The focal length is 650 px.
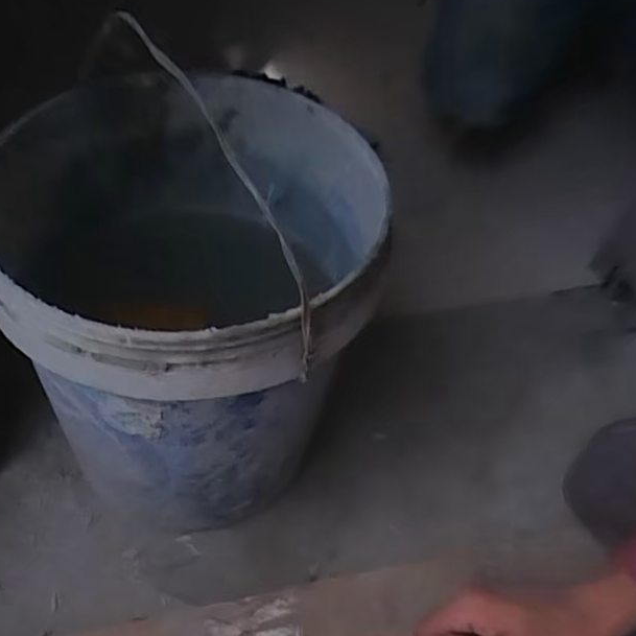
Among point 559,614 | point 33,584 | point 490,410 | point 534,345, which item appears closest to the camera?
point 559,614

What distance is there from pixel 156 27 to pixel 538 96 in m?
0.732

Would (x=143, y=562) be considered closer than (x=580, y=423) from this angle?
Yes

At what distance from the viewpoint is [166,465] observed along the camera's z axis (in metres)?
0.510

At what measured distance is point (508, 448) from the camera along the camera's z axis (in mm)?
752

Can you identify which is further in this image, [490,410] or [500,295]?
[500,295]

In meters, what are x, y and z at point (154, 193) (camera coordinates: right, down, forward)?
(-0.155, -0.114, 0.619)

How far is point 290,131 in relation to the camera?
1.939 feet

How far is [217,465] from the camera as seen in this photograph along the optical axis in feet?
1.706

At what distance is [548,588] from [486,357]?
0.447 meters

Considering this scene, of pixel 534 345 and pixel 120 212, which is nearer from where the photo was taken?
pixel 120 212

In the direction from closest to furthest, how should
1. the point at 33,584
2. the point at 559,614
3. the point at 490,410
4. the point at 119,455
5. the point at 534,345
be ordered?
the point at 559,614 → the point at 119,455 → the point at 33,584 → the point at 490,410 → the point at 534,345

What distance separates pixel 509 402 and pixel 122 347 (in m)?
0.556

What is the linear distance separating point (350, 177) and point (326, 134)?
43 millimetres

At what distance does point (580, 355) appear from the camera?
34.53 inches

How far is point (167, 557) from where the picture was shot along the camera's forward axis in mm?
605

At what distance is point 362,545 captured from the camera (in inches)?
24.98

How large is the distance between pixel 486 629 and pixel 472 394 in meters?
0.423

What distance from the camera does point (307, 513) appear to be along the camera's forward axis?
650mm

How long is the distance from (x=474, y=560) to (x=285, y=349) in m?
0.305

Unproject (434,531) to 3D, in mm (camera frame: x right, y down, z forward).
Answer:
(117, 215, 651)

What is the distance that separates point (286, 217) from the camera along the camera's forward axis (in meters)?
0.635

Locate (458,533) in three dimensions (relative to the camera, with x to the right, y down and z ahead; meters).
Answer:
(0.141, 0.217, 0.651)
